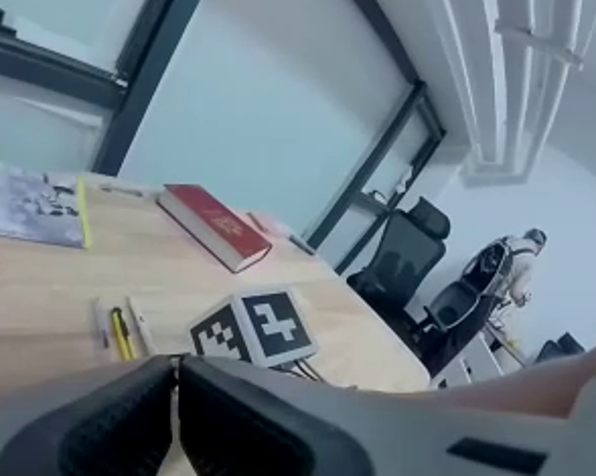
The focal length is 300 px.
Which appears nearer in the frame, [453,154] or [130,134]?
[130,134]

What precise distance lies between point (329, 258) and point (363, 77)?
1.698 metres

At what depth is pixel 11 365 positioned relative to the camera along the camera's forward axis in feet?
0.671

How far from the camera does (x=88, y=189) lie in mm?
535

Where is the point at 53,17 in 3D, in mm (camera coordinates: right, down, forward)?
(-623, -634, 529)

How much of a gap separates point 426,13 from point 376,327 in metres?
1.300

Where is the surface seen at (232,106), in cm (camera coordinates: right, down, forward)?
(-24.8, -55.4, 119.9)

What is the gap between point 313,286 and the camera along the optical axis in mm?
889

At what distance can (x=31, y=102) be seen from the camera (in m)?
0.612

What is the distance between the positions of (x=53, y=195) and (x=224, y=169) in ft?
3.325

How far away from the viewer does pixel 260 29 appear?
106.0cm

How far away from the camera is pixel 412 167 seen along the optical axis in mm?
2945

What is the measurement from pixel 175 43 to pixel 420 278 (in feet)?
6.913

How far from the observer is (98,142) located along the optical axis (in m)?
0.852

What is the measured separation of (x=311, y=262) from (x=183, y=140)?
2.254ft

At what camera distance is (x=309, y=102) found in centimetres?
151.1

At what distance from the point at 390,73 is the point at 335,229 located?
50.02 inches

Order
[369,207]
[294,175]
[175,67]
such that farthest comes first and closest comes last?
[369,207] → [294,175] → [175,67]

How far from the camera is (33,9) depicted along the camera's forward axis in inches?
18.62

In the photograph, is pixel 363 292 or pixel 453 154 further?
pixel 453 154

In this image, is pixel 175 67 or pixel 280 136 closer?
pixel 175 67

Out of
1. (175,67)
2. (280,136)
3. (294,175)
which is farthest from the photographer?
(294,175)

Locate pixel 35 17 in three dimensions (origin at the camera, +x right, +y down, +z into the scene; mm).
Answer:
(-660, -624, 491)
